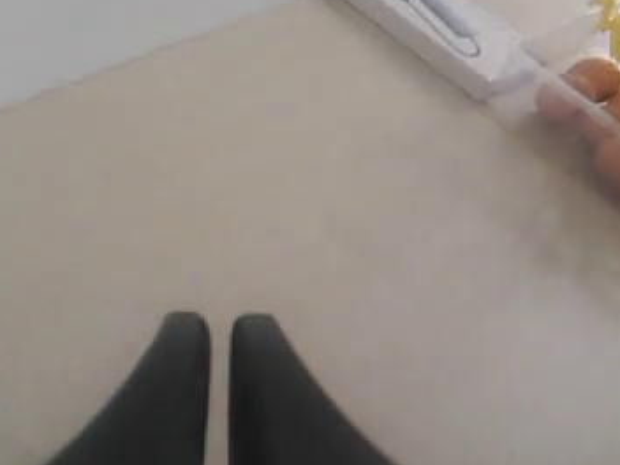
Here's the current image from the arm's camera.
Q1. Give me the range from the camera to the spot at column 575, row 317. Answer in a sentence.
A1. Seen from the camera, the spot at column 575, row 317 lies at a depth of 620 millimetres.

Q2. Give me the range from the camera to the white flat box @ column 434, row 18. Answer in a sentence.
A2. Seen from the camera, the white flat box @ column 434, row 18 lies at a depth of 817 millimetres.

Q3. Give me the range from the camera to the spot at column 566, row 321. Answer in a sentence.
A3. Seen from the camera, the spot at column 566, row 321 lies at a depth of 614 millimetres.

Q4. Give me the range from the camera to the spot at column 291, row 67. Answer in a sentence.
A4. Seen from the camera, the spot at column 291, row 67 lies at a depth of 714 millimetres.

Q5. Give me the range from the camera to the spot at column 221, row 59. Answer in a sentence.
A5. Seen from the camera, the spot at column 221, row 59 lies at a depth of 685 millimetres.

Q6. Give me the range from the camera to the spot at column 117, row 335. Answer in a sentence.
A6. Seen from the camera, the spot at column 117, row 335 lies at a depth of 473 millimetres.

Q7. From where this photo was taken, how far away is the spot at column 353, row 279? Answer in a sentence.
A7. The depth at the spot at column 353, row 279 is 570 millimetres.

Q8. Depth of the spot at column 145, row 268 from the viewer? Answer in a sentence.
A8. From where the picture was taken, the spot at column 145, row 268 is about 511 millimetres away.

